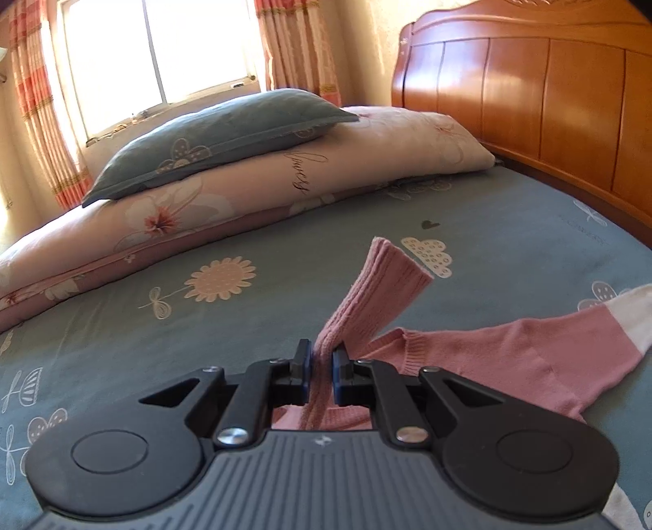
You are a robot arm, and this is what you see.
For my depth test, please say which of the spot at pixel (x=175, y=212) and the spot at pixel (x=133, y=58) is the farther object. The spot at pixel (x=133, y=58)
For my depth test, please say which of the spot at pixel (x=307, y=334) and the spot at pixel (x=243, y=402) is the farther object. The spot at pixel (x=307, y=334)
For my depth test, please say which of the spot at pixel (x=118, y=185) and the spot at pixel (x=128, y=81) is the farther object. The spot at pixel (x=128, y=81)
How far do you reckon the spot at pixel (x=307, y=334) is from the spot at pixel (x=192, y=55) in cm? 224 centimetres
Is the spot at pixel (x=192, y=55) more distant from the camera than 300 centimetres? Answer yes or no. No
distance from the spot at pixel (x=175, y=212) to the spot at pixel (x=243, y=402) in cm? 64 centimetres
